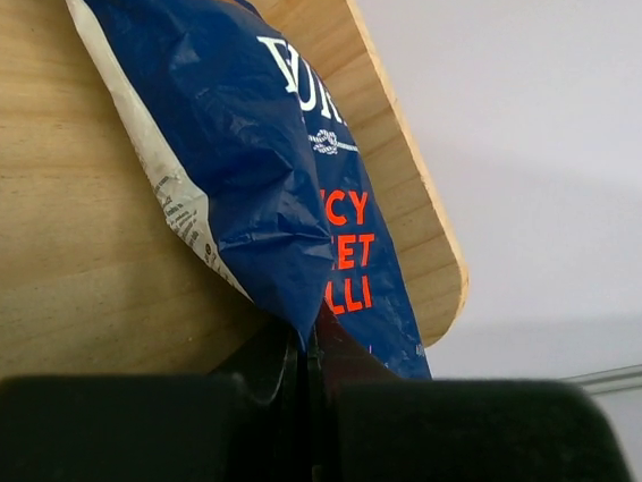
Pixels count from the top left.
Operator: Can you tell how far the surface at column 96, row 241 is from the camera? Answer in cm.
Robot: It's roughly 11.1 cm from the lens.
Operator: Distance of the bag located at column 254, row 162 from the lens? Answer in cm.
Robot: 10.6 cm.
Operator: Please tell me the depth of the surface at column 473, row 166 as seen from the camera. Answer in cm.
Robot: Depth: 42.2 cm.
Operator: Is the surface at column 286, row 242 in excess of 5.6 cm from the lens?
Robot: Yes
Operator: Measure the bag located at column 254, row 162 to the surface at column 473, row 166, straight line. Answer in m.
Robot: Approximately 0.359 m.
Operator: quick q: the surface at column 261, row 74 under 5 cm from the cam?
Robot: No
